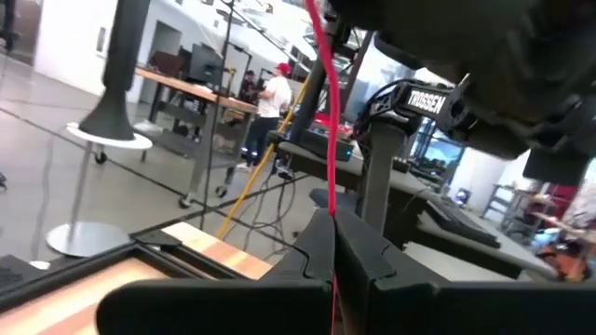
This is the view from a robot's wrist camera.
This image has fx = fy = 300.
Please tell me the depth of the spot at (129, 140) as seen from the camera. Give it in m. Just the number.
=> 1.61
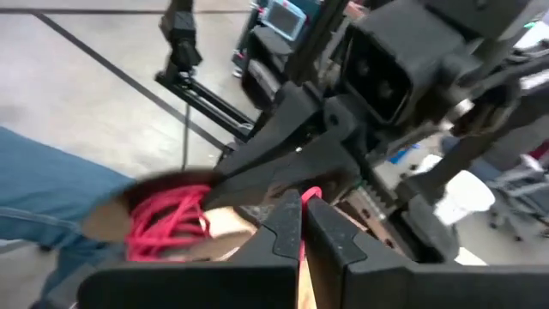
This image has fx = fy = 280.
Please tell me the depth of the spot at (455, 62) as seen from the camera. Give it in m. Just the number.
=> 0.12
